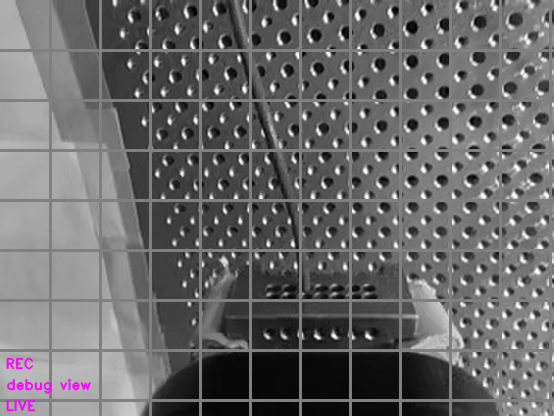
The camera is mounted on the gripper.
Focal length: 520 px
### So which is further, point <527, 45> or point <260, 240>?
point <260, 240>

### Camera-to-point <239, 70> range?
0.357m

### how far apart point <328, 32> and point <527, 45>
0.121m

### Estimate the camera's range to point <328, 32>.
0.333m

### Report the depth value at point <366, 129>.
0.354m

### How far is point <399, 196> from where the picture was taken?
0.371m

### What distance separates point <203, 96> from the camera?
0.372m

